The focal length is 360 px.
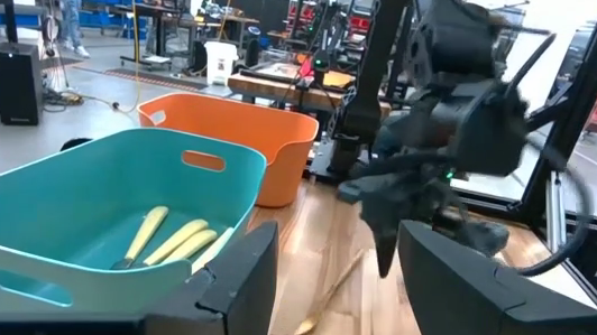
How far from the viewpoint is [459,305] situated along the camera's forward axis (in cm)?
7.1

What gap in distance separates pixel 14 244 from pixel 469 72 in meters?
0.445

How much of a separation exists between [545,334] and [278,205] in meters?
0.543

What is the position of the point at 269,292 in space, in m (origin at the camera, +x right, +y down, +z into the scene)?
(-0.007, 0.032, 0.091)

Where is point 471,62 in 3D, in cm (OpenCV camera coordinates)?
(16.8, -10.2, 34.7)

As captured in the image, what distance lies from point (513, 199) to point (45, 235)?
2.492 ft

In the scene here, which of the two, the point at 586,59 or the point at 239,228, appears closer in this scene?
the point at 239,228

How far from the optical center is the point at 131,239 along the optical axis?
17.35 inches

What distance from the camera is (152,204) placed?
0.498m

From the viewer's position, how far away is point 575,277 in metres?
0.523

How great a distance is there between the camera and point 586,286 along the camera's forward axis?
0.505 metres

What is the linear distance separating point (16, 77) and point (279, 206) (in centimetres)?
330.3

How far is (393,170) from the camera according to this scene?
1.168ft

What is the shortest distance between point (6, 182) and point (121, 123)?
3359 millimetres

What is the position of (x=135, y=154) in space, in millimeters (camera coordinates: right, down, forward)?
(-208, -17, 468)

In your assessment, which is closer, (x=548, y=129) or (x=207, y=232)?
(x=207, y=232)

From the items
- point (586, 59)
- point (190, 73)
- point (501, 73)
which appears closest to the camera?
point (501, 73)

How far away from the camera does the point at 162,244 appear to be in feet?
1.446

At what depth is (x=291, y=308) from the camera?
1.260 feet

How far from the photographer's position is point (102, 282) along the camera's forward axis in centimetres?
22.5

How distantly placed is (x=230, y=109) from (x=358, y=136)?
9.66 inches

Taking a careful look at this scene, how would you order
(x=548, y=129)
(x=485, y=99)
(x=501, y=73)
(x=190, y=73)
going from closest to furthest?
(x=485, y=99)
(x=501, y=73)
(x=548, y=129)
(x=190, y=73)
